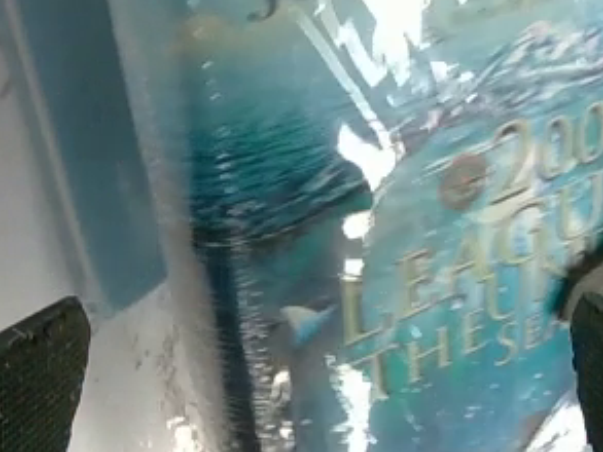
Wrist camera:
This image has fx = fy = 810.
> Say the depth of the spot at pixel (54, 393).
13.2 centimetres
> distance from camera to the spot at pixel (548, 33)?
16.7 centimetres
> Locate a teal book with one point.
(486, 214)
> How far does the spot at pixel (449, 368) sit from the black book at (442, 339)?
can't see any black book
